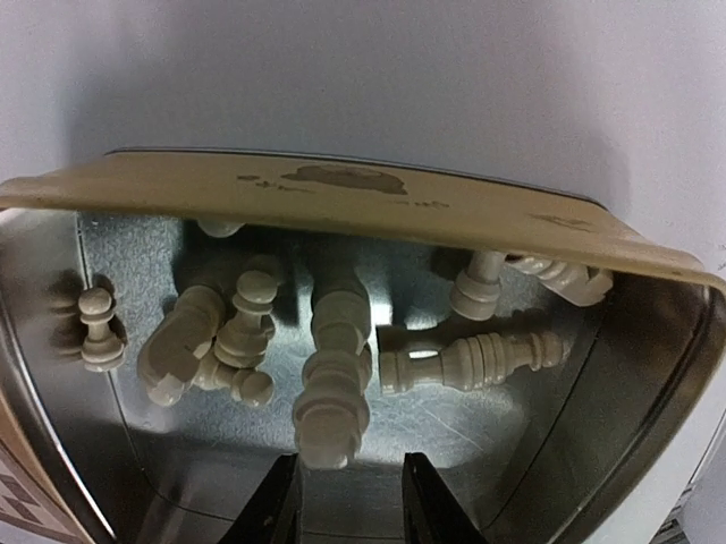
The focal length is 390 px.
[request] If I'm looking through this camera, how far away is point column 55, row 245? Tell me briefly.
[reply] Somewhere near 97 millimeters.
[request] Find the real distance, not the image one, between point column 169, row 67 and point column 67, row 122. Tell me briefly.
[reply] They're about 43 millimeters apart.
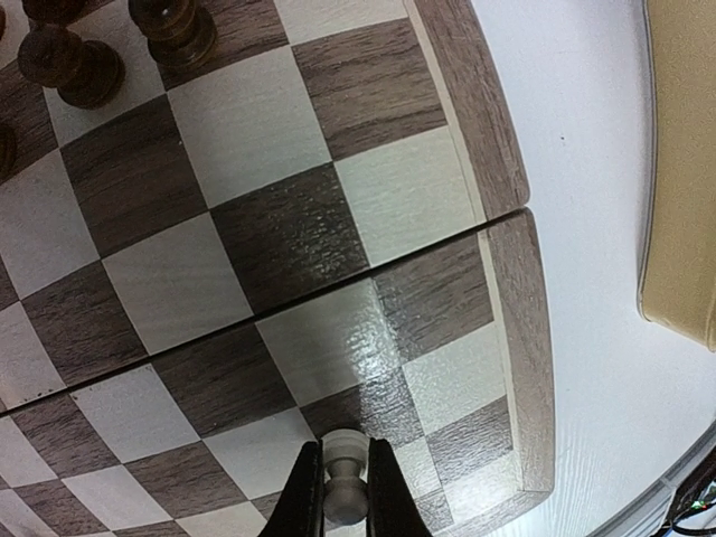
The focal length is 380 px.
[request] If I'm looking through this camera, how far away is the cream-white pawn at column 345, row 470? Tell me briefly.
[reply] Somewhere near 90 millimeters.
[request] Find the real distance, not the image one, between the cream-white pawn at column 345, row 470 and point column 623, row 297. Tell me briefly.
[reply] They're about 153 millimeters apart.
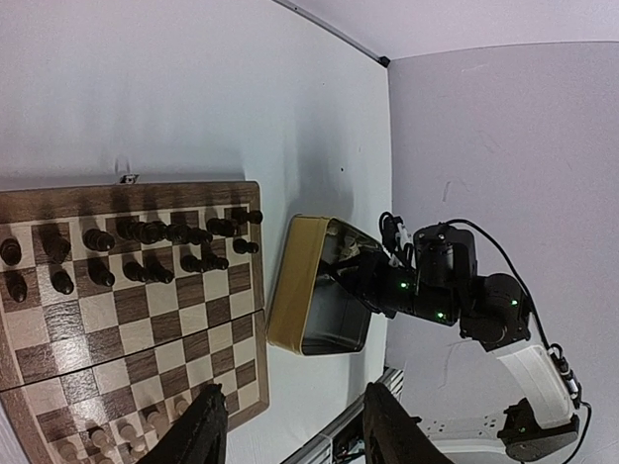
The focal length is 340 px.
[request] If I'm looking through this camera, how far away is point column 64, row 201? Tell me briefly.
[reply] Somewhere near 204 millimeters.
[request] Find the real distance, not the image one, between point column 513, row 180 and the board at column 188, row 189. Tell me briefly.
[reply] They're about 593 millimeters apart.
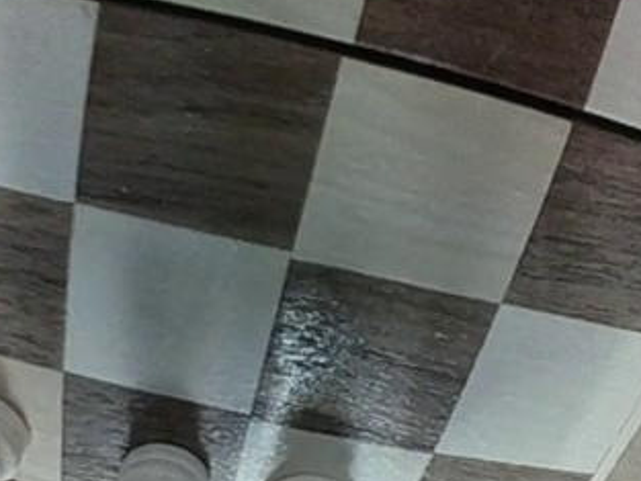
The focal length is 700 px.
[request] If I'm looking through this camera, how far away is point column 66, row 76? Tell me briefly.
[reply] Somewhere near 85 millimeters.
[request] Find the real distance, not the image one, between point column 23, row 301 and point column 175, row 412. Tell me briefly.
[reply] They're about 30 millimeters apart.
